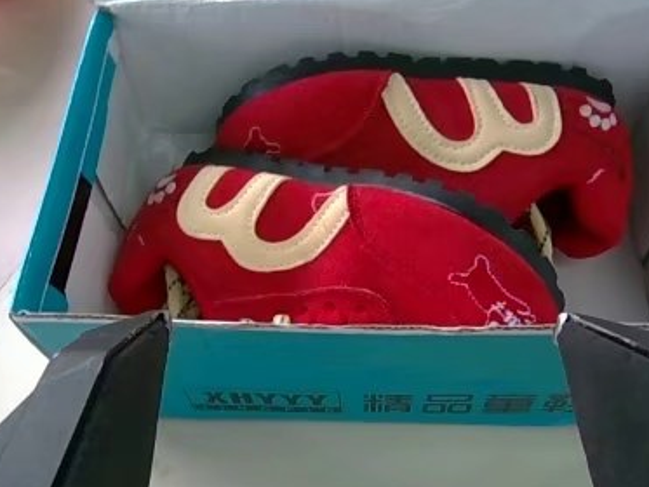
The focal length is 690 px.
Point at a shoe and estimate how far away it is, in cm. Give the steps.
Location: (519, 134)
Edge pixels: (275, 69), (631, 180)
Size in the image = √((631 − 275)² + (180 − 69)²) = 373 px
True size ≈ 13.0 cm
Depth = focal length × true size ÷ size in the image = 690 × 13.0 ÷ 373 = 24.0 cm
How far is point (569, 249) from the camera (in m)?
0.25
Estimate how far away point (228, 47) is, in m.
0.26
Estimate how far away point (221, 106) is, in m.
0.28
